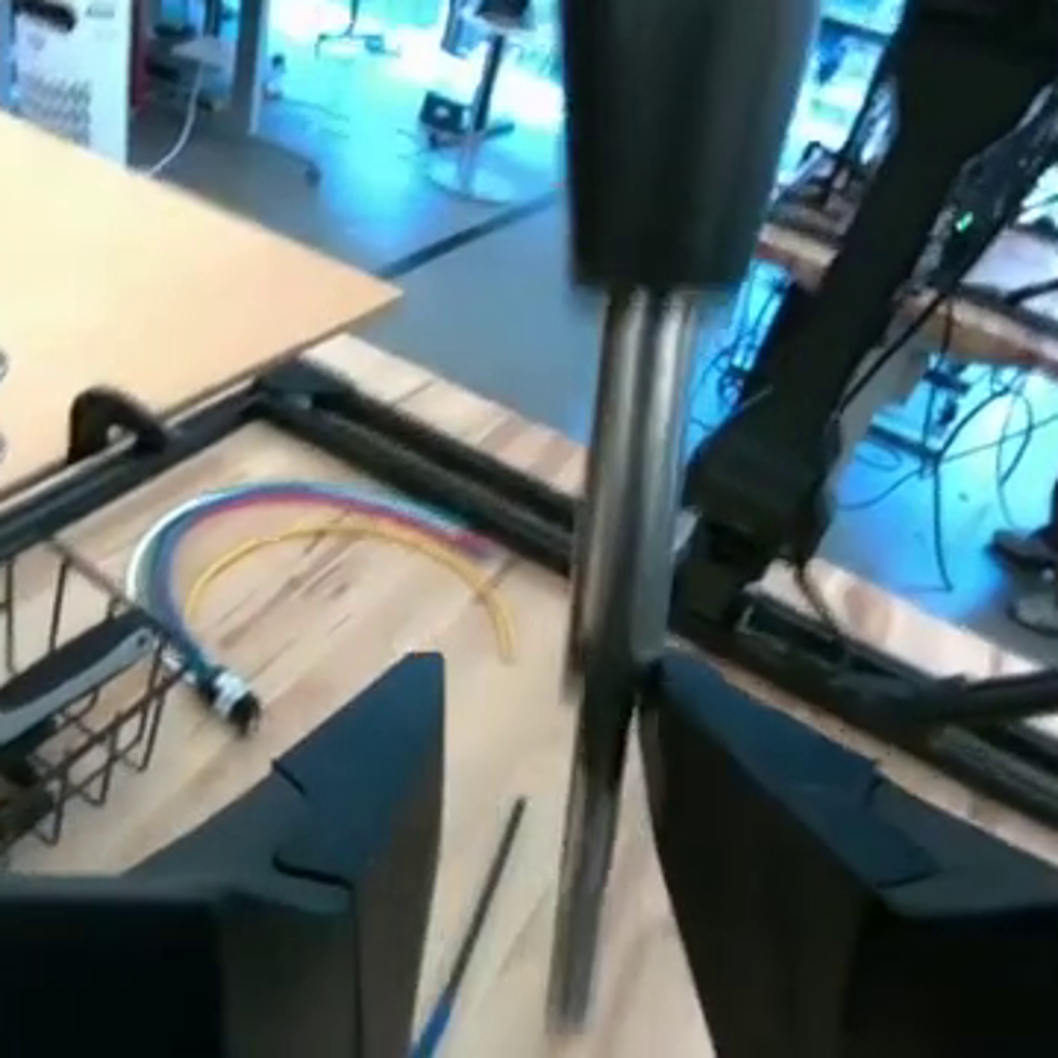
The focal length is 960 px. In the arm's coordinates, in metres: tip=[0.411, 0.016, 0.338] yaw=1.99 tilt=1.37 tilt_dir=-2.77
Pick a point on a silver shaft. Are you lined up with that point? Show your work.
Silver shaft: pixel (612, 592)
Where the gripper would land if it went straight down: (540, 708)
Error right in the image ≈ 0.001 m
Error up in the image ≈ -0.002 m
Image right, in the arm's axes = (cos(yaw), sin(yaw)) = (cos(1.99), sin(1.99)) = (-0.407, 0.913)
Image up, in the arm's axes = (-sin(yaw), cos(yaw)) = (-0.913, -0.407)
Move = error right * image right + error up * image up = 0.001 * (-0.407, 0.913) + (-0.002) * (-0.913, -0.407) = (0.001, 0.002) m
Goal = tip + move = (0.411, 0.016) + (0.001, 0.002) = (0.412, 0.018) m
Distance to move = sqrt(0.001^2 + 0.002^2) = 0.002 m
Lined up (within 0.02 m)? 0.002 < 0.02, so yes
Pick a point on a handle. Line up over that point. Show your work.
Handle: pixel (680, 121)
Where the gripper would land if it went straight down: (540, 708)
Error right in the image ≈ -0.006 m, ignoring height (the point only appears right of the landing spot because of the viewpoint)
Error up in the image ≈ 0.006 m
Image right, in the arm's axes = (cos(yaw), sin(yaw)) = (cos(1.99), sin(1.99)) = (-0.407, 0.913)
Image up, in the arm's axes = (-sin(yaw), cos(yaw)) = (-0.913, -0.407)
Move = error right * image right + error up * image up = -0.006 * (-0.407, 0.913) + 0.006 * (-0.913, -0.407) = (-0.003, -0.008) m
Goal = tip + move = (0.411, 0.016) + (-0.003, -0.008) = (0.408, 0.008) m
Distance to move = sqrt((-0.003)^2 + (-0.008)^2) = 0.009 m
Lined up already (within 0.02 m)? 0.009 < 0.02, so yes
